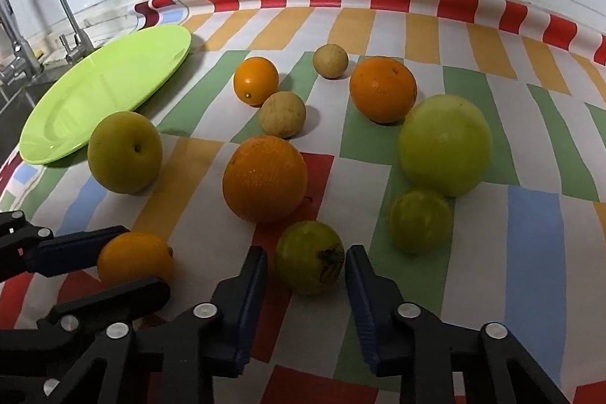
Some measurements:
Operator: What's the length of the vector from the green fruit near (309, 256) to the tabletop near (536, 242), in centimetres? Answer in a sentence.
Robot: They're about 11.7 centimetres apart.
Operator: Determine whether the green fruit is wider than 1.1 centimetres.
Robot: Yes.
